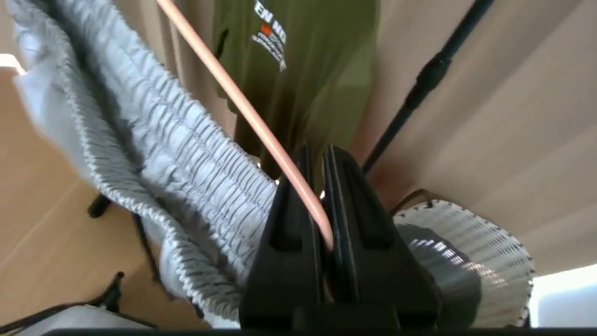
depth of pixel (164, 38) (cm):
80.7
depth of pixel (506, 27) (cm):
57.1
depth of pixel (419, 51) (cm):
65.0
